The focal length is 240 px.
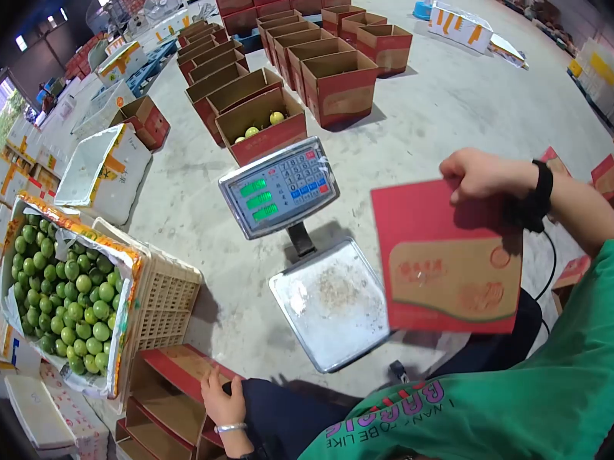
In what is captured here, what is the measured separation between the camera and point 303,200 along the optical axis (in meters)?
0.521

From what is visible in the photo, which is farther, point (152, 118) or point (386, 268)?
point (152, 118)

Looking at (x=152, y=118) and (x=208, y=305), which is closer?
(x=208, y=305)

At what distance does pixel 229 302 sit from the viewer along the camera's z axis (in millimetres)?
786

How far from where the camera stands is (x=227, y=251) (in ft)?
2.795

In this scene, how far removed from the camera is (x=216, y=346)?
731 mm

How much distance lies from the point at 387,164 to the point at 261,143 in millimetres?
522

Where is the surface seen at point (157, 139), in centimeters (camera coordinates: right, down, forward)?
(-85.4, -51.0, 107.0)

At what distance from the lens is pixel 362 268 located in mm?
690

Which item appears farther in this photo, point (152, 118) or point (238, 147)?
point (152, 118)

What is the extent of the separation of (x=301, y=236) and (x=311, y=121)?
607mm

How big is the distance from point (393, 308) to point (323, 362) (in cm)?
32.1

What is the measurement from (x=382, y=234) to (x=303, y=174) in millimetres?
217

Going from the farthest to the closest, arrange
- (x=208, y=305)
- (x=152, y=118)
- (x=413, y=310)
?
(x=152, y=118)
(x=208, y=305)
(x=413, y=310)

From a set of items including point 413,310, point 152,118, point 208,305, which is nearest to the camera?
point 413,310

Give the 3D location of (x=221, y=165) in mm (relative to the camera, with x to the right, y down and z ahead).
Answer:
(-393, -293, 998)

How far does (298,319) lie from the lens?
65.7cm

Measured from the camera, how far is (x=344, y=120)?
97.2cm

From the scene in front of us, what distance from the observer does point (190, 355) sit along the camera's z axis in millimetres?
649

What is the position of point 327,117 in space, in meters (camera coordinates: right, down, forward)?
(0.084, -0.497, 0.956)

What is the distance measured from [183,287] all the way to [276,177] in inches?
20.69

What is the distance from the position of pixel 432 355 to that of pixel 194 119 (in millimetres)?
1638

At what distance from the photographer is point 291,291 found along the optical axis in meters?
0.689
